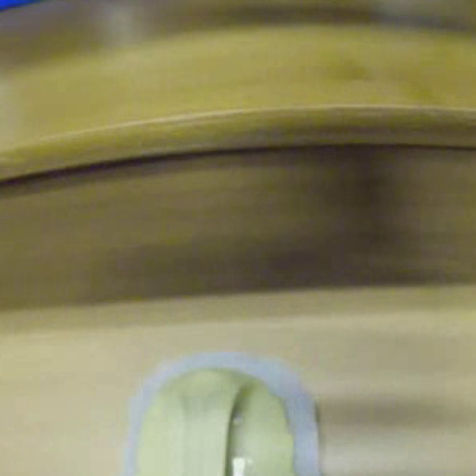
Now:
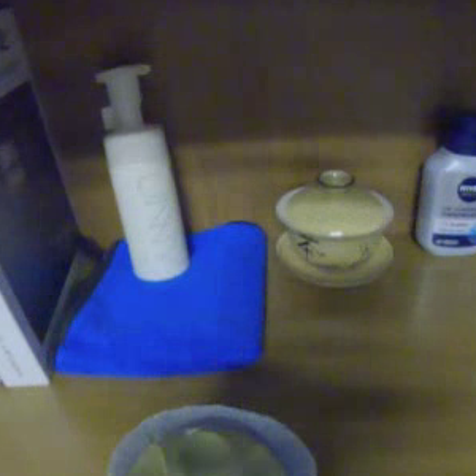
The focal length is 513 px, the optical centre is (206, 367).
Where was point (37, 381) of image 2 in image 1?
out of view
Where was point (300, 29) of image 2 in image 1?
out of view
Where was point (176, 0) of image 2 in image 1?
out of view
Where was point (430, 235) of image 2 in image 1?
out of view
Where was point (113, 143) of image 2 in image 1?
out of view
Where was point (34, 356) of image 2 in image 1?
out of view
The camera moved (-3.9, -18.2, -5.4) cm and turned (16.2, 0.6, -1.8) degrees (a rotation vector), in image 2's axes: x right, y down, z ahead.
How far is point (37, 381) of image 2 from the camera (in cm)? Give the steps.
Same point in image 1: out of view, so can't triangulate
Estimated depth ~ 32.3 cm
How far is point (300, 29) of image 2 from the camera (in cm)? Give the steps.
Same point in image 1: out of view, so can't triangulate
Estimated depth ~ 26.0 cm
